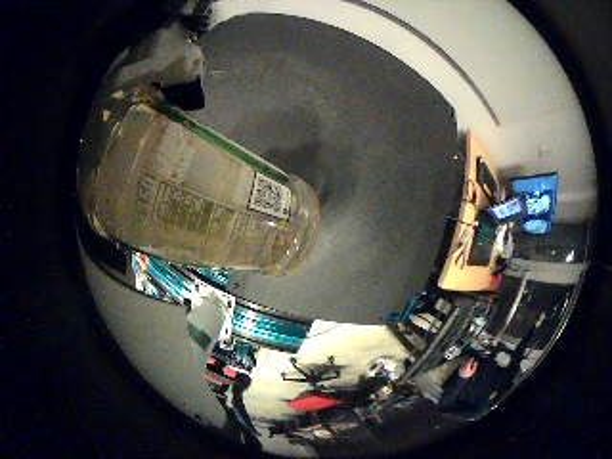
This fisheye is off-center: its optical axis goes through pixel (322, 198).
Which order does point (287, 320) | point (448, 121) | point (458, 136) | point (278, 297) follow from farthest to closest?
point (458, 136) > point (448, 121) > point (287, 320) > point (278, 297)

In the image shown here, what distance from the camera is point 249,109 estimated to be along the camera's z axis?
285 mm

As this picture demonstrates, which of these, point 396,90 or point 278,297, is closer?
point 278,297

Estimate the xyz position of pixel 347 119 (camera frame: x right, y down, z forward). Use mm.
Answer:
(34, -170, 335)

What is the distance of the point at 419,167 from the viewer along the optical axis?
36.7 centimetres

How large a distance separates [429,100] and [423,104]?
59mm

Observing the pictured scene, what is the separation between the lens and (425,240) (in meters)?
0.342

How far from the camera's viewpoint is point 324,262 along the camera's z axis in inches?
10.93

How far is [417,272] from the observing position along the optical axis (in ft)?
1.070

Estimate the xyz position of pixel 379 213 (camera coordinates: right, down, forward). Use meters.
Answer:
(0.105, 0.053, 0.319)

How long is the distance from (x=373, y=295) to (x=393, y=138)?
395 mm

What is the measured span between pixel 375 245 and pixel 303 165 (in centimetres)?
23.5

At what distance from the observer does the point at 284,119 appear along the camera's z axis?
0.300 metres

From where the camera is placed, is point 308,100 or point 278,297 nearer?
point 278,297

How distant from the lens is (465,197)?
43.7cm

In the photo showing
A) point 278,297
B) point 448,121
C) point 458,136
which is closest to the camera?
point 278,297

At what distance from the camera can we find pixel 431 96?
17.52 inches

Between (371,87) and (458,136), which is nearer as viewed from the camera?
(371,87)

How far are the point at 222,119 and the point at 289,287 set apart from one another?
1.313 ft

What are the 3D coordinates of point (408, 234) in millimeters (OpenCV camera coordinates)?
(186, 111, 330)

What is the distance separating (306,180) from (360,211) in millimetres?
130

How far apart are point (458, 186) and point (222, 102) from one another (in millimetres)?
1010

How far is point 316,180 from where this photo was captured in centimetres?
29.8
